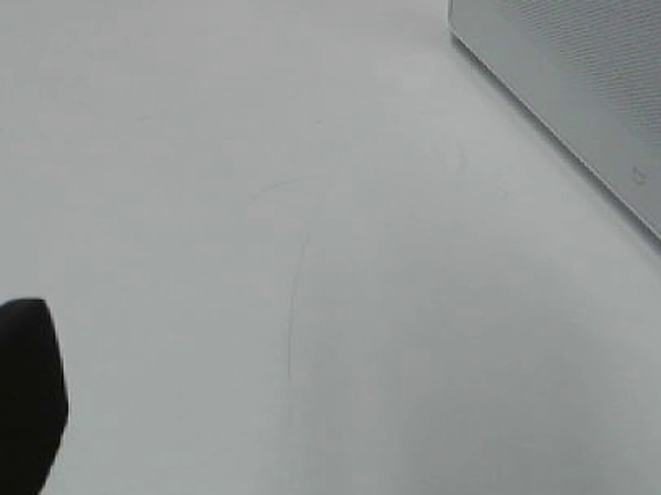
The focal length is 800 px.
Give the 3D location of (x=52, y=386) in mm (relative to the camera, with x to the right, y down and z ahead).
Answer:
(-40, 20, 124)

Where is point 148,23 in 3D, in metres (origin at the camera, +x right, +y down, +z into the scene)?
(-0.127, -0.156, 0.557)

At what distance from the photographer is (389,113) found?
0.488 meters

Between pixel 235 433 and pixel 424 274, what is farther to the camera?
pixel 424 274

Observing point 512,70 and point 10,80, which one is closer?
point 512,70

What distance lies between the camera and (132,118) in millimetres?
502

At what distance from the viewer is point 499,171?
0.453m

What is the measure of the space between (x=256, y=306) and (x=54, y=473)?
0.375 feet

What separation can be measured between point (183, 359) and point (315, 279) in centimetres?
7.5

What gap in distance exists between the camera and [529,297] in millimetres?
404

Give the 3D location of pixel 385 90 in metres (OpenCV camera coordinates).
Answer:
(0.034, -0.099, 0.499)

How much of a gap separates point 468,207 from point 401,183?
0.135 ft

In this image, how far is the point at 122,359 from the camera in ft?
1.321

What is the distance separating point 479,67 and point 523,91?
0.145ft

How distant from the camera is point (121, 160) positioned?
0.482 metres

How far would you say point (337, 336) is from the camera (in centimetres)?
39.9

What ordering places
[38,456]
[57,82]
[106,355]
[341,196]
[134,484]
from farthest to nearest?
[57,82] > [341,196] > [106,355] > [134,484] > [38,456]

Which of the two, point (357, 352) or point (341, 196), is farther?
point (341, 196)

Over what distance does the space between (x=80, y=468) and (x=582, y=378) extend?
0.749ft

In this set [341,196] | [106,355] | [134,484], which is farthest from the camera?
[341,196]

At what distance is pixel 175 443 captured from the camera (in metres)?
0.375

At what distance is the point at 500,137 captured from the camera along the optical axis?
46.9 cm

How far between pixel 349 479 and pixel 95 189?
0.737ft
